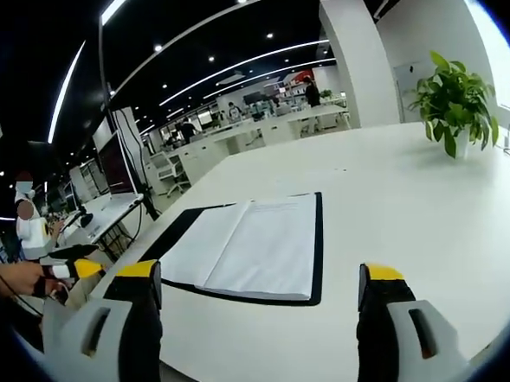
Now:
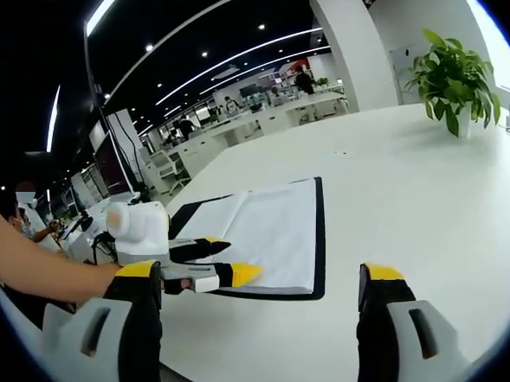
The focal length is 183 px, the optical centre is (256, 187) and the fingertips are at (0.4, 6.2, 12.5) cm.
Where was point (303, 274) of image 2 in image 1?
[302, 282]
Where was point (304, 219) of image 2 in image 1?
[304, 232]
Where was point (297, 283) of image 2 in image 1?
[296, 290]
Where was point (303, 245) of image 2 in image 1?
[302, 255]
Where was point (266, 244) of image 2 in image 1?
[267, 254]
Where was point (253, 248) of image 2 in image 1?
[254, 258]
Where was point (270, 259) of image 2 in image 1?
[271, 268]
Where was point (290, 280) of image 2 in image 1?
[289, 287]
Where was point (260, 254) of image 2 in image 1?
[261, 263]
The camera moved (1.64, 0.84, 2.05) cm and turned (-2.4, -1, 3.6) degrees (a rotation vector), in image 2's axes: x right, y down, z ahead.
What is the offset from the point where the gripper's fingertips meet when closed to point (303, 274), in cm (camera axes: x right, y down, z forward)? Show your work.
In image 1: (302, 282)
Lens distortion: too large to triangulate
Depth ≈ 22.3 cm
Right of the camera ≈ 6.3 cm
Down from the camera ≈ 11.9 cm
From the fingertips = (right, down, depth) - fingertips = (6.3, 11.9, 22.3) - (0.4, 6.2, 12.5) = (5.9, 5.7, 9.8) cm
Would the fingertips close on that exact spot? no
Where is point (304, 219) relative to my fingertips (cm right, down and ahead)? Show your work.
In image 1: (304, 232)
Lens distortion: small
Without the rotation = (304, 232) rotated by (2.4, 1, -3.6) degrees = (309, 221)
Shift in x = 309 - 304 = 5 px, too small to triangulate
Depth ≈ 32.1 cm
Right of the camera ≈ 8.6 cm
Down from the camera ≈ 5.9 cm
From the fingertips = (right, down, depth) - fingertips = (8.6, 5.9, 32.1) - (0.4, 6.2, 12.5) = (8.2, -0.3, 19.6) cm
Would the fingertips close on that exact spot? no
